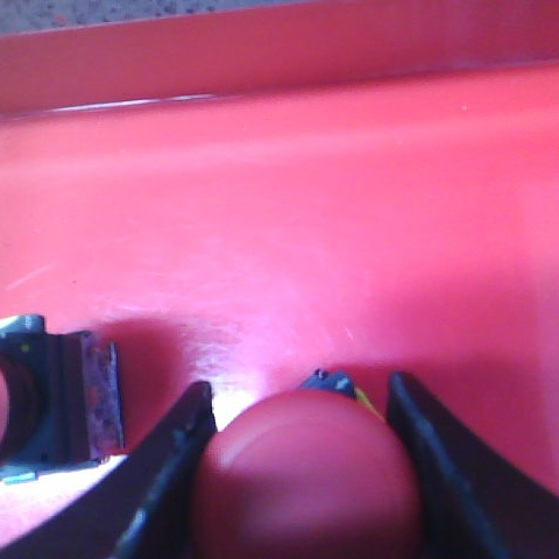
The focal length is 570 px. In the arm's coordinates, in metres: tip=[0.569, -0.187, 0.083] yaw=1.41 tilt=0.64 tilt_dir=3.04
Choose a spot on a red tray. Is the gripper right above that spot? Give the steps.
Red tray: at (273, 195)
Going straight down, the gripper lands at: (311, 423)
Offset right in the picture ≈ -0.013 m
Offset up in the picture ≈ 0.071 m
Picture right, in the arm's axes = (cos(yaw), sin(yaw)) = (cos(1.41), sin(1.41)) = (0.160, 0.987)
Picture up, in the arm's axes = (-sin(yaw), cos(yaw)) = (-0.987, 0.160)
Move = offset right * picture right + offset up * picture up = -0.013 * (0.160, 0.987) + 0.071 * (-0.987, 0.160) = (-0.072, -0.001) m
Target = tip + move = (0.569, -0.187) + (-0.072, -0.001) = (0.497, -0.188) m
Distance to move = sqrt((-0.072)^2 + (-0.001)^2) = 0.072 m
Lined up (within 0.02 m)? 0.072 >= 0.02, so no
